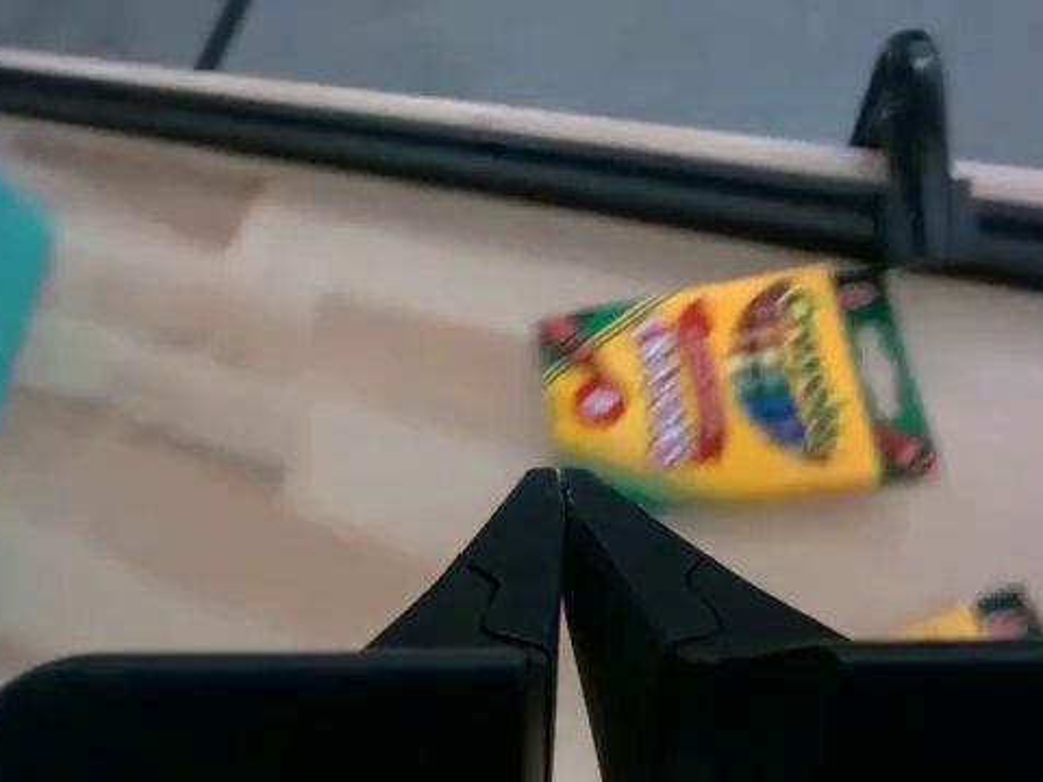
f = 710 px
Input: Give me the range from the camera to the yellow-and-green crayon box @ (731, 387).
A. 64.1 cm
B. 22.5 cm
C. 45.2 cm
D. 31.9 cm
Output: B
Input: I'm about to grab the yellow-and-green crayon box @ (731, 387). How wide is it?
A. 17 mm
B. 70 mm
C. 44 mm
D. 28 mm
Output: B
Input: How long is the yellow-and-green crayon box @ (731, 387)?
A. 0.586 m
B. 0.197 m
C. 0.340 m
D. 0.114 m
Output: D
